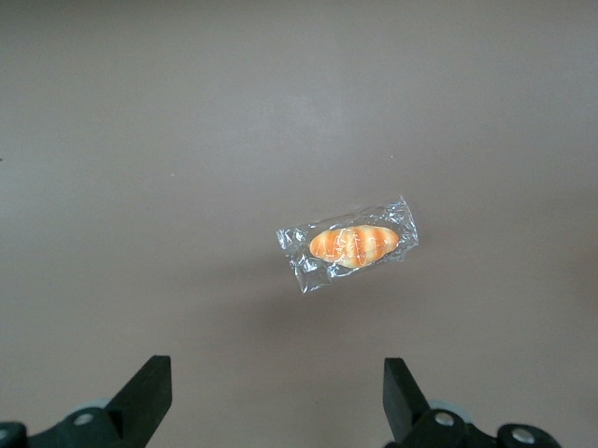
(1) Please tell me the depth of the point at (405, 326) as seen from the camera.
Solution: 59.0 cm from the camera.
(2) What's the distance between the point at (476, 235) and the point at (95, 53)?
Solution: roughly 64.3 cm
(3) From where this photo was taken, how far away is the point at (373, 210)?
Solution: Somewhere near 56.2 cm.
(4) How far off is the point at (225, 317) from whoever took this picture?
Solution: 59.3 cm from the camera.
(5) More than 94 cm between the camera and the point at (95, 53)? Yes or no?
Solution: No.
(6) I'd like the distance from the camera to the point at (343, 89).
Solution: I'd say 53.9 cm.
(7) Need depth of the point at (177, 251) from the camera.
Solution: Depth: 57.7 cm.
